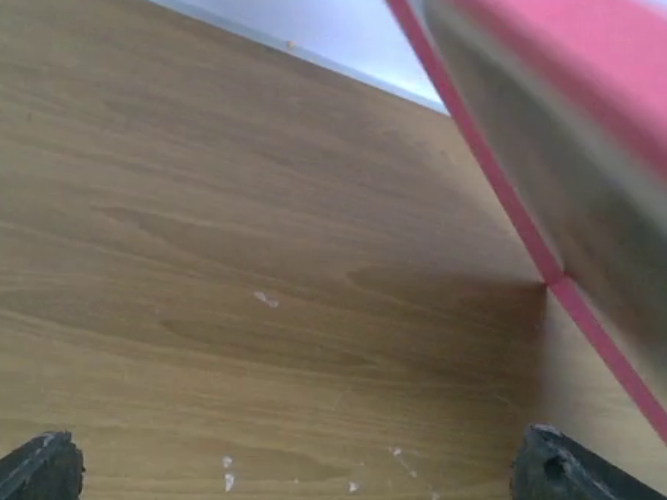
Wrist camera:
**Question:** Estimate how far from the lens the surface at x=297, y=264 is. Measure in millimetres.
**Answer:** 437 millimetres

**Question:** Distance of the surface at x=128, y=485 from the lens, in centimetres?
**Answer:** 30.6 centimetres

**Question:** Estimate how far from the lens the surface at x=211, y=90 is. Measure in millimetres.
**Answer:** 476 millimetres

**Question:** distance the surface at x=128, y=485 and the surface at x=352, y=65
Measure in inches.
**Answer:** 17.6 inches

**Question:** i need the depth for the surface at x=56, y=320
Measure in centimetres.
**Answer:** 32.5 centimetres

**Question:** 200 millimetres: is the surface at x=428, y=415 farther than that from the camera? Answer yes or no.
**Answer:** yes

